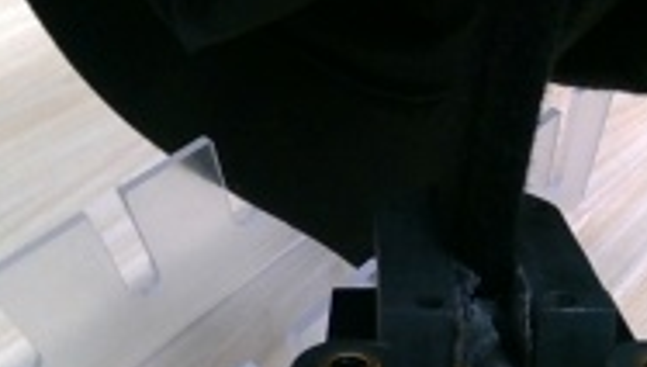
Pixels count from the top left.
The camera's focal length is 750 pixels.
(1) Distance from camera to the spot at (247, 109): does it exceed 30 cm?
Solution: no
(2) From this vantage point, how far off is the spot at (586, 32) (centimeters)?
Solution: 8 cm
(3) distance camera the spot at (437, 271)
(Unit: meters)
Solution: 0.09 m
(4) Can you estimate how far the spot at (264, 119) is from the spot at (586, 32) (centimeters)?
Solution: 12 cm
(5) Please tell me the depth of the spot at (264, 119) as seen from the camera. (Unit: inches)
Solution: 8 in
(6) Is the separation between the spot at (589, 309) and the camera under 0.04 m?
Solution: no
